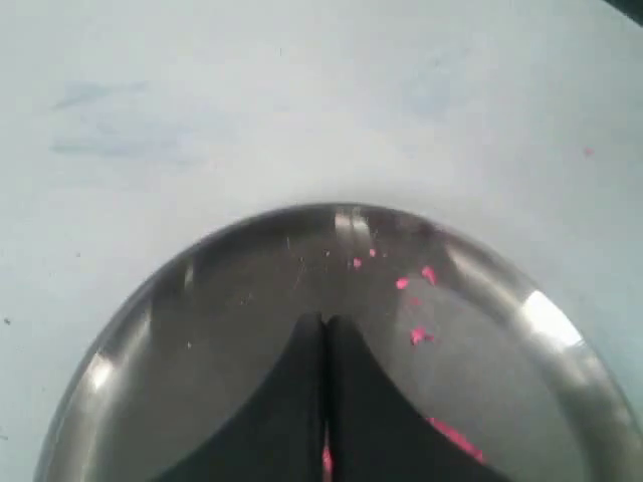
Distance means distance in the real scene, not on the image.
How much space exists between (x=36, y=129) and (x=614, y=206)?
1.222 feet

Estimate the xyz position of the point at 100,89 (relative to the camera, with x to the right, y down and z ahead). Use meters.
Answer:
(-0.132, -0.077, 0.300)

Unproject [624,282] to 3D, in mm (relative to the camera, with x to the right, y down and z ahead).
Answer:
(190, 40, 312)

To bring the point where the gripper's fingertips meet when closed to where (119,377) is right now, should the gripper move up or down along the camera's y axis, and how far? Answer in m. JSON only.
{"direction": "down", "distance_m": 0.033}

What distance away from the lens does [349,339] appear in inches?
3.97

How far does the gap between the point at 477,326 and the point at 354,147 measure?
0.136 meters

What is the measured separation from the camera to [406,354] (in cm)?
24.6

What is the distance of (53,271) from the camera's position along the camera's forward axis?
0.230 m

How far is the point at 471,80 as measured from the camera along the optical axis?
1.313ft

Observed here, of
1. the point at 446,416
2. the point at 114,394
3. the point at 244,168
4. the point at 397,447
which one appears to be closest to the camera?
the point at 397,447

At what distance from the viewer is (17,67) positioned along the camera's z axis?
29.4 cm

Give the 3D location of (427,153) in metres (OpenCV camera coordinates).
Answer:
(0.073, -0.044, 0.338)

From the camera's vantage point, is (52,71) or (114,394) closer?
(114,394)

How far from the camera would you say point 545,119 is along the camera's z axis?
1.289ft

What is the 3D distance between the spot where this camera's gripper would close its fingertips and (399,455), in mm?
56

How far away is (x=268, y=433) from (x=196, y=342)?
16.4 centimetres

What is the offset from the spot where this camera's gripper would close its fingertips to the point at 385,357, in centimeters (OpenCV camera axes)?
(3.0, 3.6, 12.3)

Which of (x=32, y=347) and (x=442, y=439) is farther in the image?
(x=32, y=347)

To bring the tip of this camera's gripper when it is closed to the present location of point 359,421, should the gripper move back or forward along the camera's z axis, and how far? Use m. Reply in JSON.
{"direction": "back", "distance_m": 0.046}

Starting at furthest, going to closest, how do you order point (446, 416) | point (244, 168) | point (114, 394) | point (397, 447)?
point (244, 168), point (446, 416), point (114, 394), point (397, 447)

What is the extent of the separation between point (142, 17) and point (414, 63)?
20.5cm

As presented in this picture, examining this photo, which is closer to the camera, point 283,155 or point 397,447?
point 397,447

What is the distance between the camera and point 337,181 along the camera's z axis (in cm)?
30.4

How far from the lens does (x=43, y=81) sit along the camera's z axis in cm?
29.3

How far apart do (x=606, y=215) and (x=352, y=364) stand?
31.9 centimetres

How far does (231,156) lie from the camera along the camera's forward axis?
296mm

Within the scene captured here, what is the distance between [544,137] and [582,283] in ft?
0.418
